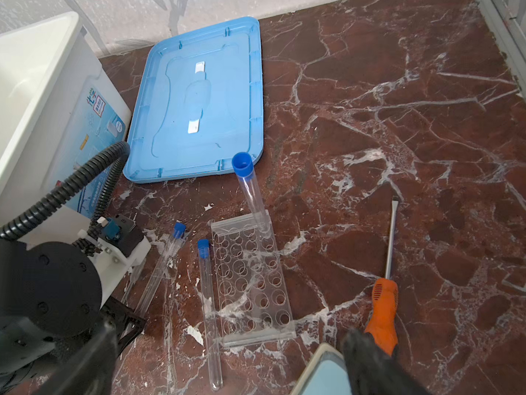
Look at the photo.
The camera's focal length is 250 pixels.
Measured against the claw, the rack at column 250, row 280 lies right.
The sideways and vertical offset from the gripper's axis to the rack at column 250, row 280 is 3 cm to the right and 14 cm down.
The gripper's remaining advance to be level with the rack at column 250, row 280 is 17 cm.
